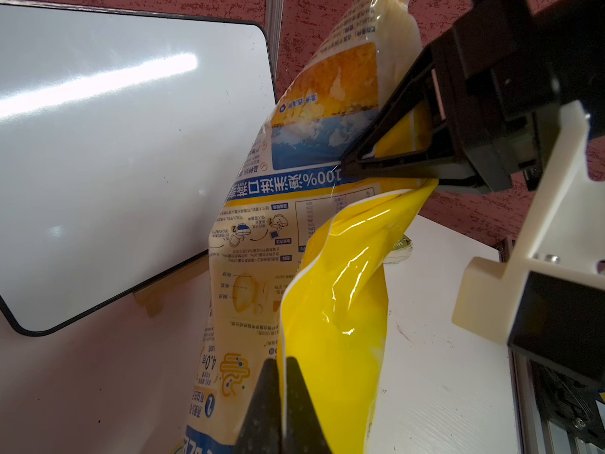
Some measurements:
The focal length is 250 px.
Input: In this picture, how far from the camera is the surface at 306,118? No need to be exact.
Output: 185mm
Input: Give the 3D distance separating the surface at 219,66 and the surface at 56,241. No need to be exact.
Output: 294mm
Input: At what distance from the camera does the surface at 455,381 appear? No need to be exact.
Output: 385mm
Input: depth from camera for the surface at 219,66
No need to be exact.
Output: 359mm
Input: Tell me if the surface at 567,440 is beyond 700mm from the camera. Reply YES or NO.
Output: NO
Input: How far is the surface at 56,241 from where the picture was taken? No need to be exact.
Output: 254mm
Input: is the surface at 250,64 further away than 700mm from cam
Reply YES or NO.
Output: NO
